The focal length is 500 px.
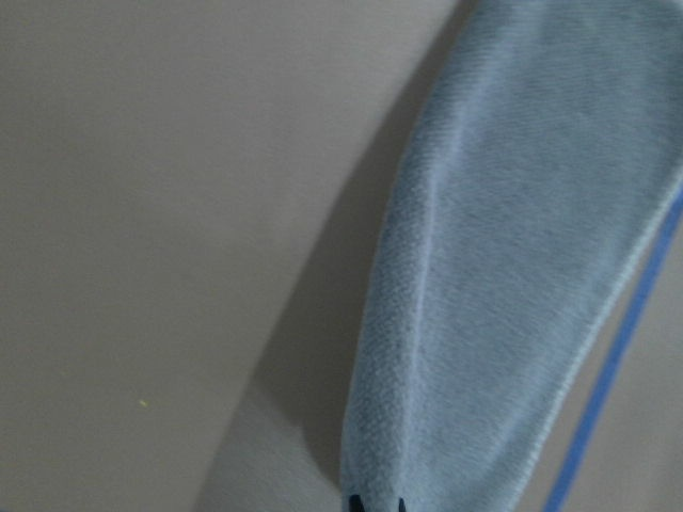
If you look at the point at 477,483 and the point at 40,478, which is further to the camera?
the point at 477,483

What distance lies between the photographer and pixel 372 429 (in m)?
0.146

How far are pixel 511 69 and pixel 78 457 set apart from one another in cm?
20.5

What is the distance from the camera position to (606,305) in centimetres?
22.0

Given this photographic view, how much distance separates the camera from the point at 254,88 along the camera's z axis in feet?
0.548

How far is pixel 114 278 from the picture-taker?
6.26 inches

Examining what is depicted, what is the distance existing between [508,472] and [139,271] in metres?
0.166

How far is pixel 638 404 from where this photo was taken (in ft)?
0.770

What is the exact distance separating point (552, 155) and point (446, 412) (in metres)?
0.112

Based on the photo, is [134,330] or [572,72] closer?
[134,330]

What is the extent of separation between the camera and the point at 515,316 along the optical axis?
203 millimetres

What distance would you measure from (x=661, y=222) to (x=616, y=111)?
5.7 centimetres

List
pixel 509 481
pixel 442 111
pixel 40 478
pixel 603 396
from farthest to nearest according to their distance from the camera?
pixel 603 396 > pixel 509 481 > pixel 442 111 > pixel 40 478

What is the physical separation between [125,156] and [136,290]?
4.3 centimetres

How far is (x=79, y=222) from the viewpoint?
154 mm

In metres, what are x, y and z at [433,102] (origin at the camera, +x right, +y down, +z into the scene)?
(0.034, -0.057, 0.183)

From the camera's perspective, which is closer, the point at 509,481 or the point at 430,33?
the point at 430,33

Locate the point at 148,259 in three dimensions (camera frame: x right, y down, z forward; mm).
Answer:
(-63, 1, 162)

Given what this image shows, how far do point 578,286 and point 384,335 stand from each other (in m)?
0.104

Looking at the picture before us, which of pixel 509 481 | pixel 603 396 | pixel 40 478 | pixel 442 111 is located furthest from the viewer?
pixel 603 396

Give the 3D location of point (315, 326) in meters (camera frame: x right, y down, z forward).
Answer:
(-0.009, 0.025, 0.179)

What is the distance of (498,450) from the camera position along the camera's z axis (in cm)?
20.5

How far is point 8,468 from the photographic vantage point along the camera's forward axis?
0.150m
